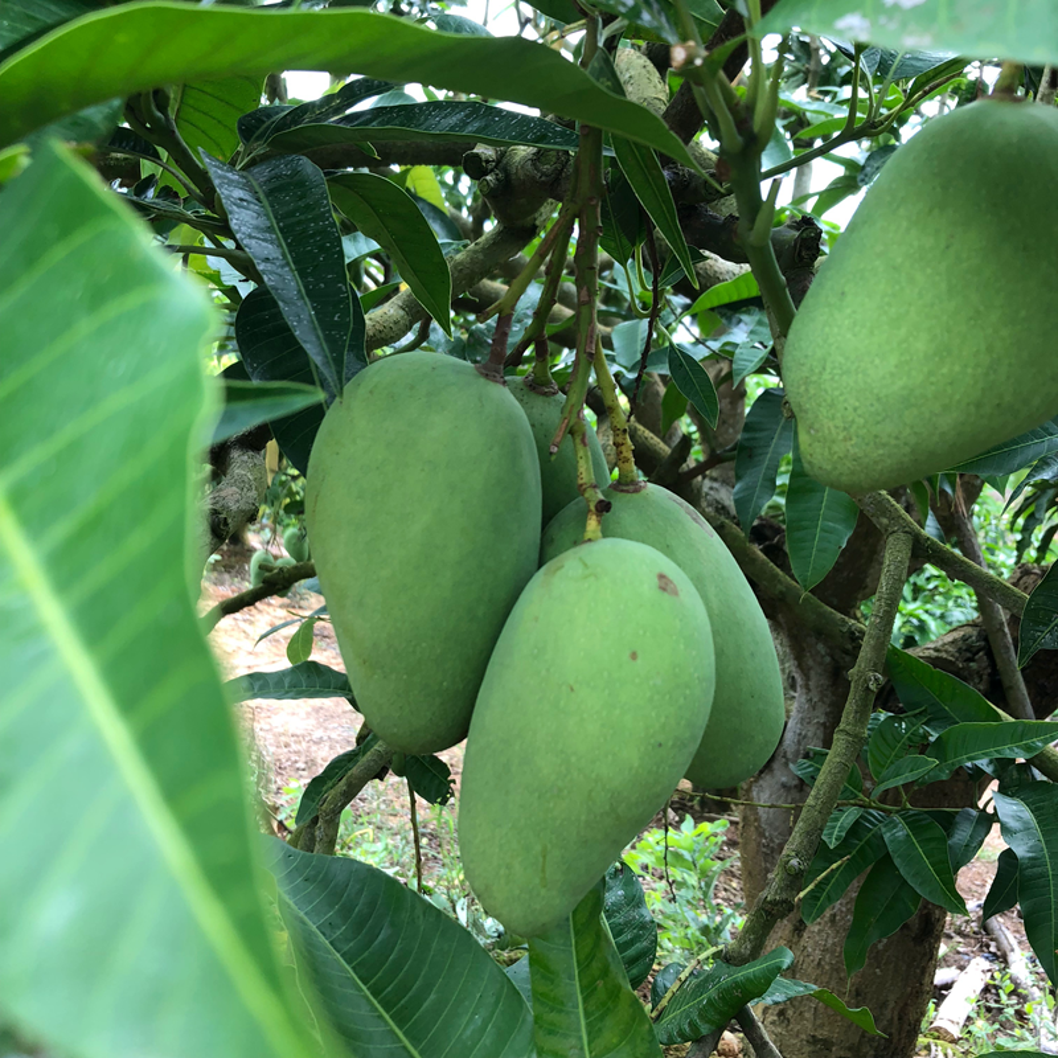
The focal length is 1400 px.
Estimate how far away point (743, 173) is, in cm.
44.7
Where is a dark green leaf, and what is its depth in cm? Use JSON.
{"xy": [398, 237], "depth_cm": 55.1}
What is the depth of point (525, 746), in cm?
44.3
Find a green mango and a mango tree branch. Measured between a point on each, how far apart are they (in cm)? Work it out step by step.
Green mango: at (582, 726), depth ≈ 43.6 cm
Mango tree branch: at (835, 761), depth ≈ 74.5 cm
Offset in the image plane ≈ 15.9 cm
Depth offset = 74.5 - 43.6 = 30.9 cm
Distance = √(offset in the image plane² + depth offset²) = √(15.9² + 30.9²) = 34.8 cm
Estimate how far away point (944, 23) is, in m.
0.362
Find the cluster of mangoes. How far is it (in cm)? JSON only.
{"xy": [532, 626], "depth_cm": 45.6}
